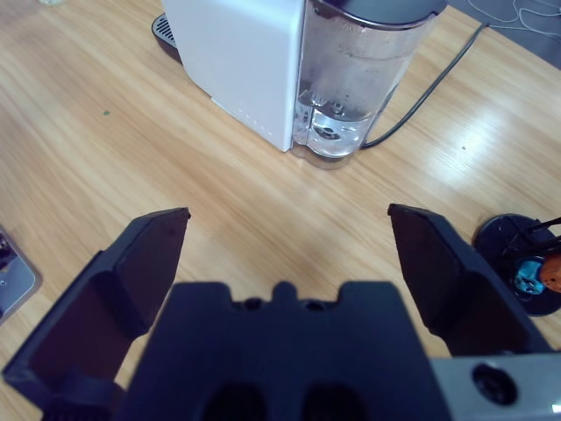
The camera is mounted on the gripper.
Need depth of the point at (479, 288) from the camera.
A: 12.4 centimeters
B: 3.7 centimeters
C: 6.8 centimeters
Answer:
C
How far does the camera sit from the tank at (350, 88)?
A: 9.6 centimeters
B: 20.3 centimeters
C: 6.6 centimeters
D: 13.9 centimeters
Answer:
B
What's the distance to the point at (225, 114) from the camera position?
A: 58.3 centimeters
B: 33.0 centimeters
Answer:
B
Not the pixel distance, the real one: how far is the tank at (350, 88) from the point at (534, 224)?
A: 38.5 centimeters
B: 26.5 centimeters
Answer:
B
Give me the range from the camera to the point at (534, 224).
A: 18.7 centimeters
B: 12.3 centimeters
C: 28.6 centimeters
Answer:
C
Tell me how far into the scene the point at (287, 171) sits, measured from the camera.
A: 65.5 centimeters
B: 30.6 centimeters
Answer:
B
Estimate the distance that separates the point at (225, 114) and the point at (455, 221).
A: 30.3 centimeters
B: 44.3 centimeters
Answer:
A
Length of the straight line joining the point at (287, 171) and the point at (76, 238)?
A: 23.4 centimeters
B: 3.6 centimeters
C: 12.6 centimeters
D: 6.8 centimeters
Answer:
A
